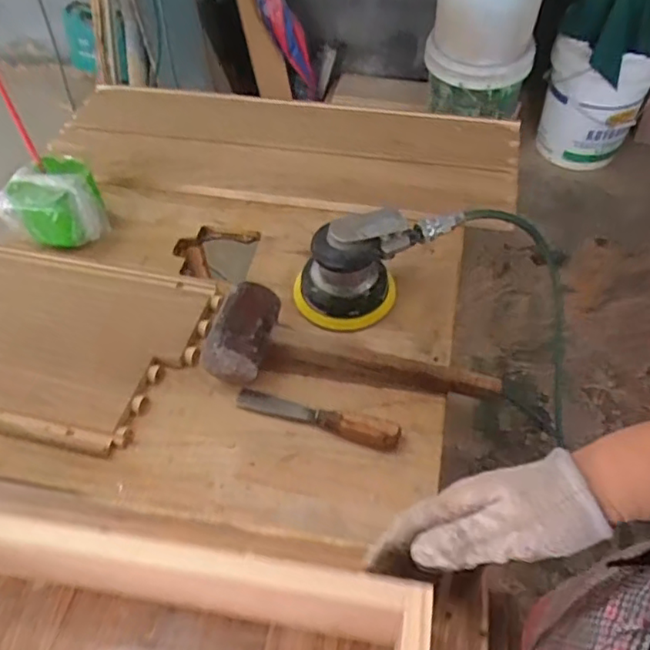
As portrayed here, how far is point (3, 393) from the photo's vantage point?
2.100ft

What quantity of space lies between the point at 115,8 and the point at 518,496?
2.57 m

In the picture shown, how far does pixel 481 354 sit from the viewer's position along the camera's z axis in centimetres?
163.3

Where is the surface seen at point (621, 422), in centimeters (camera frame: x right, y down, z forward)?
(74.7, 24.6, 151.3)

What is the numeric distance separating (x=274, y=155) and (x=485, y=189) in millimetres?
313

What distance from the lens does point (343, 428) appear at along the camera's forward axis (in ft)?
1.93

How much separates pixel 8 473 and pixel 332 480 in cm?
31.8

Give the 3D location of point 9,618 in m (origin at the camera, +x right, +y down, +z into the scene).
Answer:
(-0.243, 0.226, 0.462)

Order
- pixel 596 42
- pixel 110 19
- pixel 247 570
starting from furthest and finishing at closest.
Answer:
pixel 110 19 → pixel 596 42 → pixel 247 570

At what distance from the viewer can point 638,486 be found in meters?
0.35

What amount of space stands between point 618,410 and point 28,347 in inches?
54.90

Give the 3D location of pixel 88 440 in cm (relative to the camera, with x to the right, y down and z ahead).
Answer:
(-23.5, 11.5, 59.8)

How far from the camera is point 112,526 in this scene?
0.48 metres

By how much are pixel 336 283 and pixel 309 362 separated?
10.1 centimetres

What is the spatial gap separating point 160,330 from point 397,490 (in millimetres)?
319

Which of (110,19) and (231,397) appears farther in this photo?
(110,19)

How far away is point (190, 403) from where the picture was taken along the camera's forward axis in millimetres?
632

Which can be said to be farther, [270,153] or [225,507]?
[270,153]

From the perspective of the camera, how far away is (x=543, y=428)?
59.25 inches

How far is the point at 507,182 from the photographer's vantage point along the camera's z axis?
0.85 meters

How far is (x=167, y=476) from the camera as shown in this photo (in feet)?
1.90

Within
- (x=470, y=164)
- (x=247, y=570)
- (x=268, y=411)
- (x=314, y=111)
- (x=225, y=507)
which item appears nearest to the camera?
(x=247, y=570)

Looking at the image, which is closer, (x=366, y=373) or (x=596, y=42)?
(x=366, y=373)
